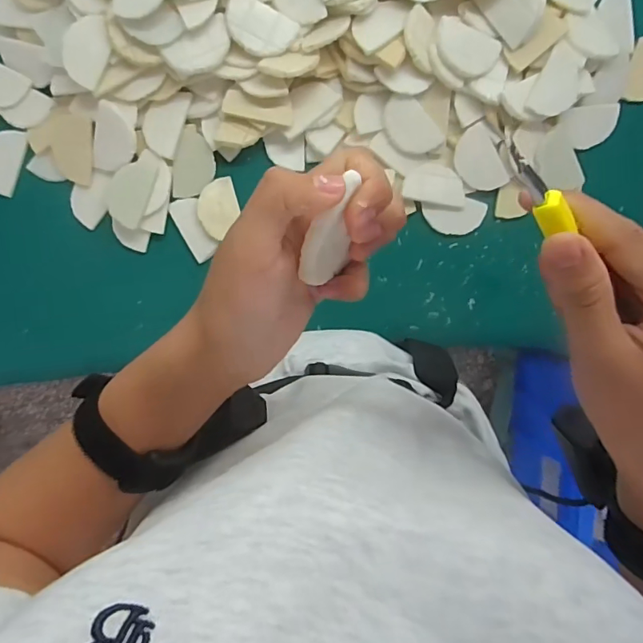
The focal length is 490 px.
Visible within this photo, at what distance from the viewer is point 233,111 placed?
1.500ft

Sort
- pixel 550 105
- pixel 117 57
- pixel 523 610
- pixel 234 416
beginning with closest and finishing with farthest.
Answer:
1. pixel 523 610
2. pixel 234 416
3. pixel 117 57
4. pixel 550 105

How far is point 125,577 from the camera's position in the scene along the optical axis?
0.158 metres

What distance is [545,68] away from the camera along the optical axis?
0.465m

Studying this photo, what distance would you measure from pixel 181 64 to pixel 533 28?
33.6 cm

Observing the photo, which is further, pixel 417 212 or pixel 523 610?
pixel 417 212

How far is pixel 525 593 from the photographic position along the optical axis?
0.597 feet

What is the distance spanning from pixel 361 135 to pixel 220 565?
16.88 inches

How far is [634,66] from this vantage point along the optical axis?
510mm

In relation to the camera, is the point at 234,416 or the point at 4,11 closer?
the point at 234,416

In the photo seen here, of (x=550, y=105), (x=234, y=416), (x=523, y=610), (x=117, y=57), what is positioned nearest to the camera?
(x=523, y=610)

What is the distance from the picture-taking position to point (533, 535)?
20.6 cm

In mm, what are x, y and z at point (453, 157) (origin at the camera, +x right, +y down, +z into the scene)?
(137, -173, 505)

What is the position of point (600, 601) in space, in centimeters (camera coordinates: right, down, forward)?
(9.9, 9.9, 18.7)

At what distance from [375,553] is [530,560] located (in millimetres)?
61

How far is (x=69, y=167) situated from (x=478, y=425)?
453 mm

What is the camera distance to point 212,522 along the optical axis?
0.175 metres

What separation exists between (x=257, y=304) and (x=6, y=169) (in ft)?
1.427

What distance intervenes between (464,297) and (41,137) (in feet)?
1.534

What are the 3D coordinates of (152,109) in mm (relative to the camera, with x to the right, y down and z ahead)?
(-171, -213, 467)

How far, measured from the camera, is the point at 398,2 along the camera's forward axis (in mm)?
442

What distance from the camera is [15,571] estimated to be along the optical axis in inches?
9.93

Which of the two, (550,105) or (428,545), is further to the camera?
(550,105)
